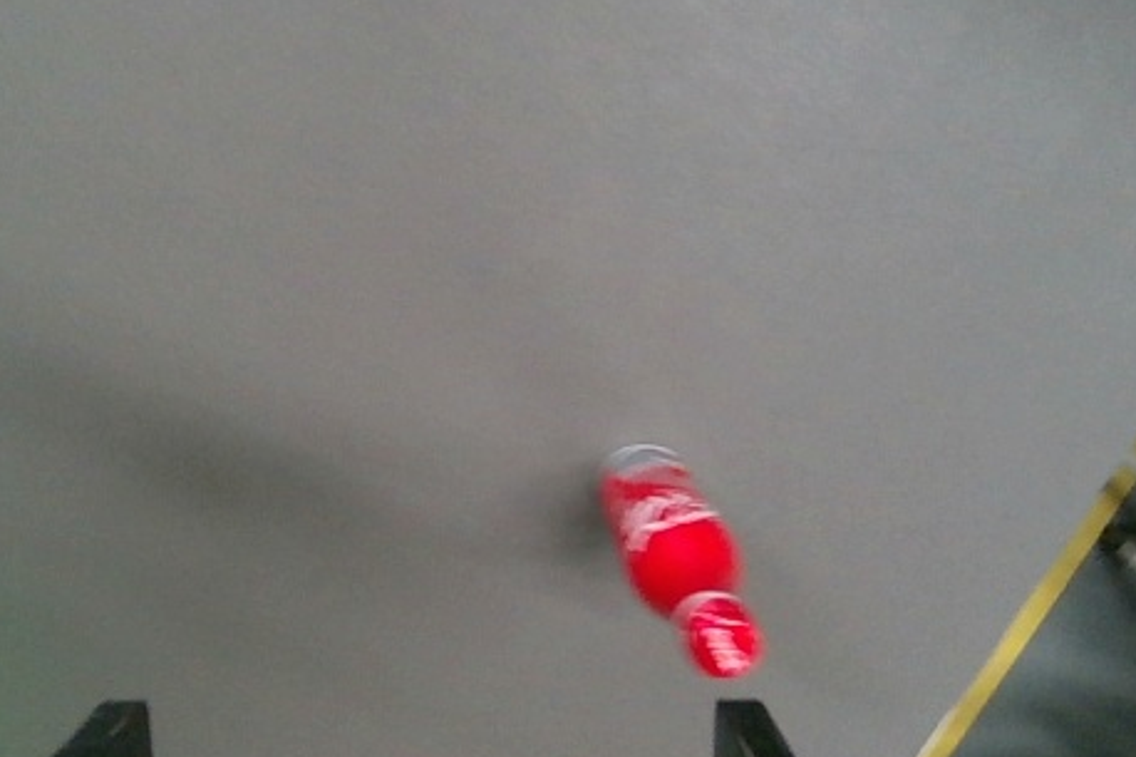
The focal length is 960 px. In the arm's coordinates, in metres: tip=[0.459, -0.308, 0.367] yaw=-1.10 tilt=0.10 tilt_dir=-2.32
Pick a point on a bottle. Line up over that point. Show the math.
Bottle: pixel (678, 547)
Where the gripper would land: (443, 336)
Offset right in the picture ≈ 0.101 m
Offset up in the picture ≈ -0.074 m
Picture right, in the arm's axes = (cos(yaw), sin(yaw)) = (cos(-1.10), sin(-1.10)) = (0.454, -0.891)
Picture up, in the arm's axes = (-sin(yaw), cos(yaw)) = (0.891, 0.454)
Move = offset right * picture right + offset up * picture up = 0.101 * (0.454, -0.891) + (-0.074) * (0.891, 0.454) = (-0.020, -0.124) m
New position = tip + move = (0.459, -0.308) + (-0.020, -0.124) = (0.439, -0.432) m
Length of the move = sqrt((-0.020)^2 + (-0.124)^2) = 0.126 m
Lined up already (within 0.02 m)? 0.126 >= 0.02, so no
